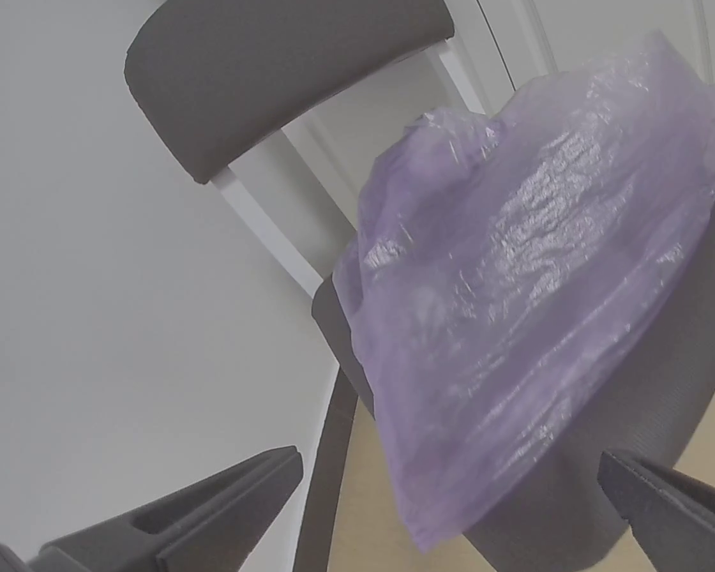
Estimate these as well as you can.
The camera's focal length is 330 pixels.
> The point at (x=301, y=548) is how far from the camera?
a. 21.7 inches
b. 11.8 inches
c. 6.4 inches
a.
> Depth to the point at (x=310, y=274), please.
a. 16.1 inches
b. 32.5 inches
a.
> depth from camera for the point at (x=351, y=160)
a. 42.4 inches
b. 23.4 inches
b.
